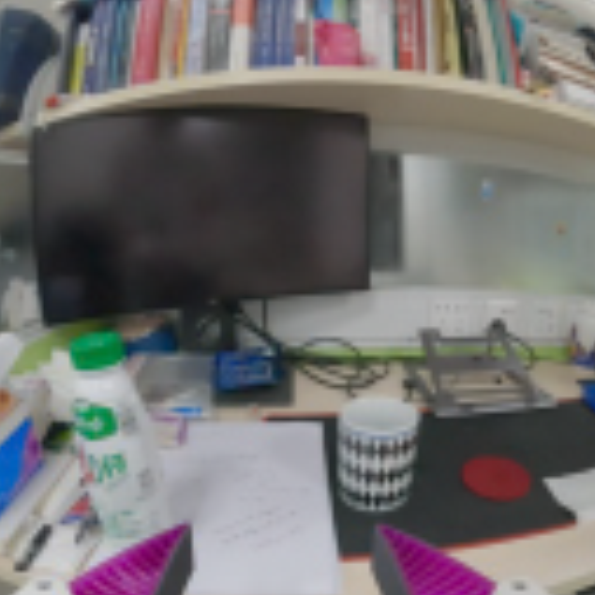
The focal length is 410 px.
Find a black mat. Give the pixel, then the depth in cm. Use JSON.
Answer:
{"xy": [527, 461], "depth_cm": 42.8}

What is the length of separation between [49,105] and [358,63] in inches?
18.37

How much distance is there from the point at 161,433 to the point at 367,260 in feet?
1.50

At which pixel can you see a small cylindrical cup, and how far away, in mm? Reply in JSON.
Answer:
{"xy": [377, 447], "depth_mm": 351}

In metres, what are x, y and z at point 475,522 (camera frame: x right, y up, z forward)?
(0.181, -0.213, 0.331)

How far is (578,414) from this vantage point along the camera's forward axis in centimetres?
53.6

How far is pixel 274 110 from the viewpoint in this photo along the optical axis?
629mm

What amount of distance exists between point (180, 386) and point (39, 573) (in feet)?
1.18

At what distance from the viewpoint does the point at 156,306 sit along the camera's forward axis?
630mm

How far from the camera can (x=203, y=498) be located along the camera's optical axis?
37.4 centimetres

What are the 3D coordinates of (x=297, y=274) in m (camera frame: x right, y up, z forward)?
(0.000, 0.041, 0.696)

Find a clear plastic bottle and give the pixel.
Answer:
(96,428)

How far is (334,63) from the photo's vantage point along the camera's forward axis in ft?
1.65

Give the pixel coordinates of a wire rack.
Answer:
(489, 358)

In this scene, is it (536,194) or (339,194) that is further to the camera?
(536,194)

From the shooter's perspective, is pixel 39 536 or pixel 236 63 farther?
pixel 236 63

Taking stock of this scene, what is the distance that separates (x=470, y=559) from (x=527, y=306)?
636mm

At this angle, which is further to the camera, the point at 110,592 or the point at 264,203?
the point at 264,203

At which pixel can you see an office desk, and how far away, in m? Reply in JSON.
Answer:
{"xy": [503, 550], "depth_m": 0.286}

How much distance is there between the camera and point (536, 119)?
1.812 feet

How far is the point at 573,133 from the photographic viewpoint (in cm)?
57.2

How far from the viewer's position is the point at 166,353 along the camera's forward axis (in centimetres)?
71.2
